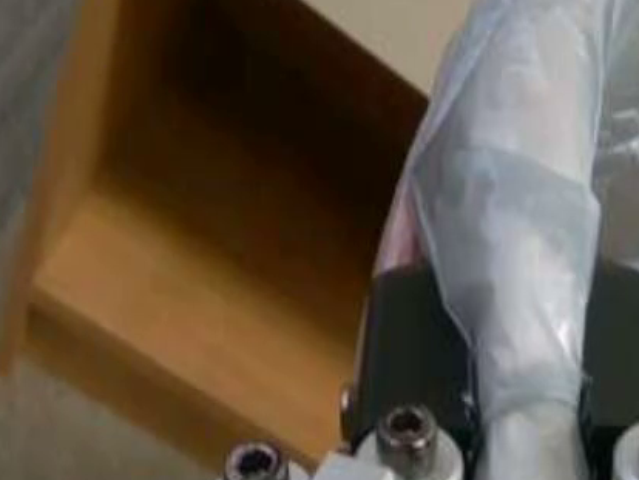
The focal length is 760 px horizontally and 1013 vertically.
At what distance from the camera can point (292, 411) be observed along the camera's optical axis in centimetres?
49.3

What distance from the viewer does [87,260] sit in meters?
0.48

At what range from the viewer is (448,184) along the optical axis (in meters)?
0.10

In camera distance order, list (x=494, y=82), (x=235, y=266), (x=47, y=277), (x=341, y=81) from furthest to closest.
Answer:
(x=341, y=81) > (x=235, y=266) > (x=47, y=277) > (x=494, y=82)

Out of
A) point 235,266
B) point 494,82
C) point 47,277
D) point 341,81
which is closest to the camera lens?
point 494,82

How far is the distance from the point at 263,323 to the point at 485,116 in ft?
1.39

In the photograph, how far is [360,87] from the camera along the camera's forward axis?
68.5 centimetres

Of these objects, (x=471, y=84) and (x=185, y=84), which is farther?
(x=185, y=84)

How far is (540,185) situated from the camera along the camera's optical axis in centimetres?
9.4

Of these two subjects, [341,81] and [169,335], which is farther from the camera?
[341,81]

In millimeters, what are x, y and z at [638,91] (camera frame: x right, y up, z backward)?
(61, 21, -138)

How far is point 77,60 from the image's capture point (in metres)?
0.37

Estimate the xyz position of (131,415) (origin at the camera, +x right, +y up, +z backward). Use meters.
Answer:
(-0.118, -0.085, -0.505)

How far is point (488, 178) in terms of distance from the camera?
9.6 centimetres

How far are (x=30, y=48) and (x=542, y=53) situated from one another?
0.61 meters

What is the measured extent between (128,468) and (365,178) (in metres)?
0.27

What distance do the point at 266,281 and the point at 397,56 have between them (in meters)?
0.23

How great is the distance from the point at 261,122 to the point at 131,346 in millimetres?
208

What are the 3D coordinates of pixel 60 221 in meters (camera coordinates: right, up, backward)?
(-0.143, 0.008, -0.450)

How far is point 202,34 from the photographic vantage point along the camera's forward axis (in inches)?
25.34

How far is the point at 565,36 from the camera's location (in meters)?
0.11

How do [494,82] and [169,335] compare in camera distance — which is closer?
[494,82]

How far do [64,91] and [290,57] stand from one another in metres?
0.32
